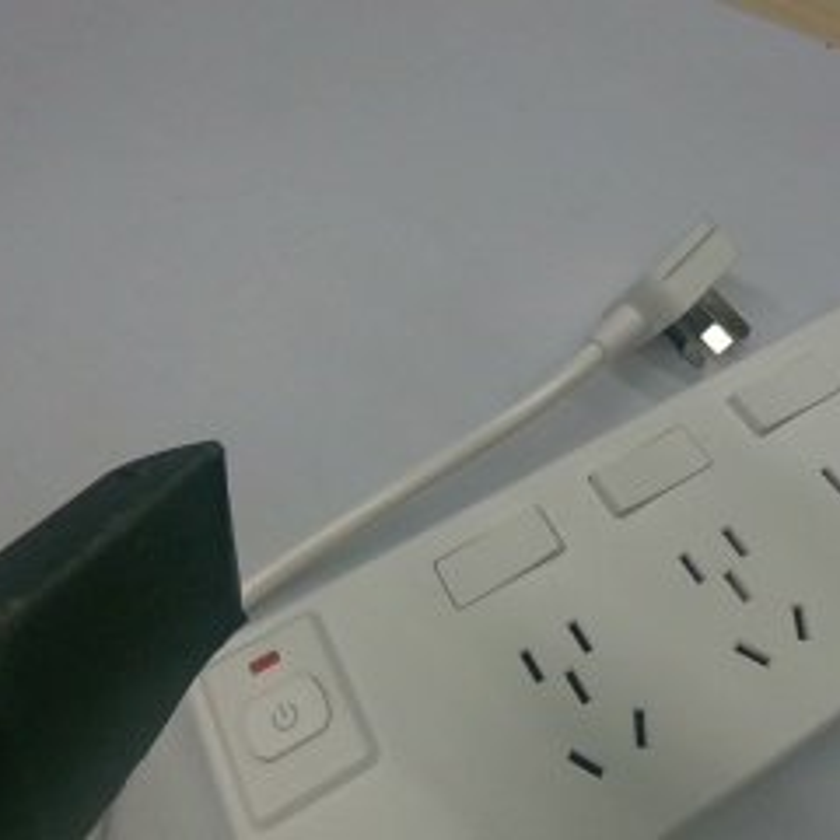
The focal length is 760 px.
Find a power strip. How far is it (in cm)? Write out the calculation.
Pixel: (544, 680)
Opposite edges: (547, 470), (723, 796)
Size in pixels = √((723 − 547)² + (796 − 470)²) = 370 px
Physical size ≈ 8.3 cm
Distance = focal length × physical size ÷ size in pixels = 760 × 8.3 ÷ 370 = 17.0 cm
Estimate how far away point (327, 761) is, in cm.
15.9
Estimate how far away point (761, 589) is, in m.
0.18
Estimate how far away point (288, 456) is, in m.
0.23
